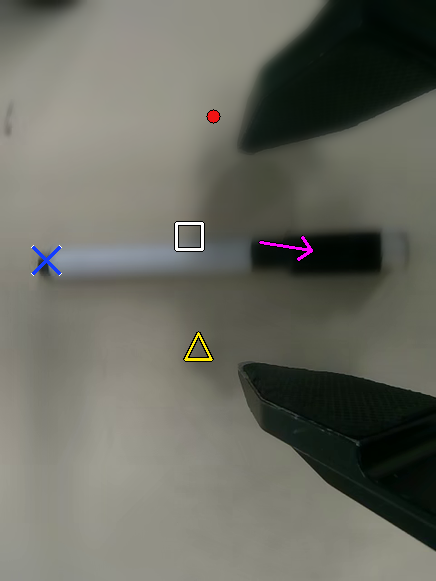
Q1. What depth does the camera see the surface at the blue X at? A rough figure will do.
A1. Its depth is about 0.12 m.

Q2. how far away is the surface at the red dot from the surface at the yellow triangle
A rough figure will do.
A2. Around 0.07 m, point to point.

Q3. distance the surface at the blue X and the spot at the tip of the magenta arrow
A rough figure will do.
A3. About 0.09 m.

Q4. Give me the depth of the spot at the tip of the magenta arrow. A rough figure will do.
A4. Close to 0.11 m.

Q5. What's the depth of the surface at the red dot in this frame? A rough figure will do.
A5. Estimated at 0.11 m.

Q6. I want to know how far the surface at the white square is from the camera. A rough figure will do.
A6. Around 0.12 m.

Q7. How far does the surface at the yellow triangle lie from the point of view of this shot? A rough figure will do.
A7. Approximately 0.12 m.

